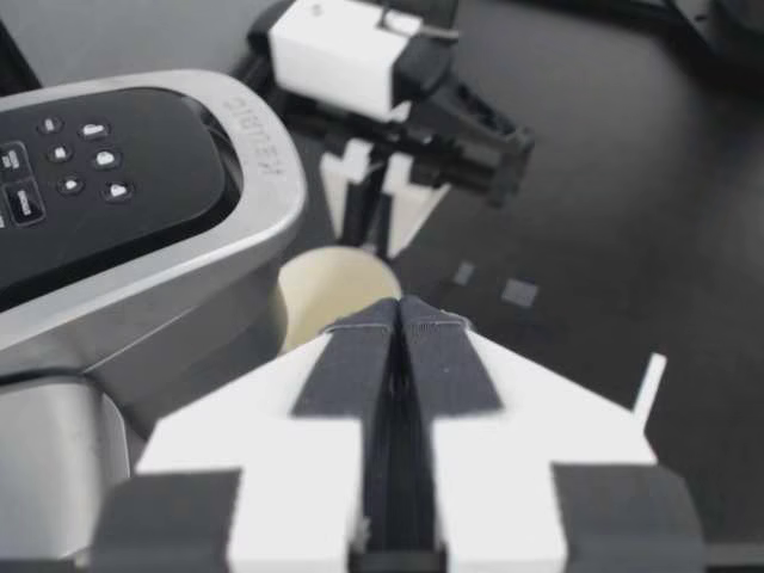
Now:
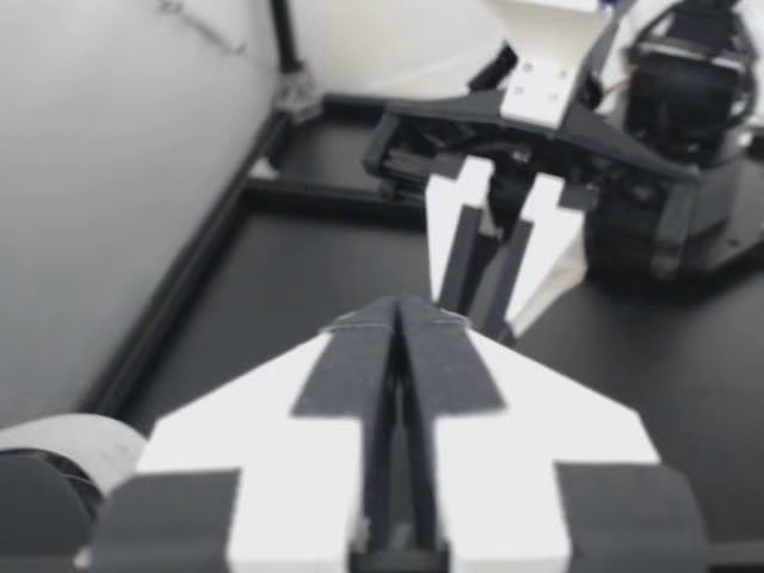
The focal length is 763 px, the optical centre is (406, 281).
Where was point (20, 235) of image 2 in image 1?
out of view
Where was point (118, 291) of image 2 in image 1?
[229, 31]
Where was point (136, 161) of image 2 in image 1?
out of view
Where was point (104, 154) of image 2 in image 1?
out of view
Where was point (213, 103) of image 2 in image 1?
out of view
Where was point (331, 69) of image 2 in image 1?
out of view
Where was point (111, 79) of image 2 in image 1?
out of view
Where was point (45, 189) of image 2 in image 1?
out of view
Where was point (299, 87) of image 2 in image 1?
out of view
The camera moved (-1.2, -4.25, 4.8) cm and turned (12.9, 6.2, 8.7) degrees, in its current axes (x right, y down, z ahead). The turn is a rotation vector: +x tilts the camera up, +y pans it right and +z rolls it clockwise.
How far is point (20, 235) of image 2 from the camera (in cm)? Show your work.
In image 1: out of view, so can't triangulate
Depth ~ 47.8 cm
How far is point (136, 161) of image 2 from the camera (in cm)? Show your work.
In image 1: out of view, so can't triangulate
Depth ~ 57.3 cm
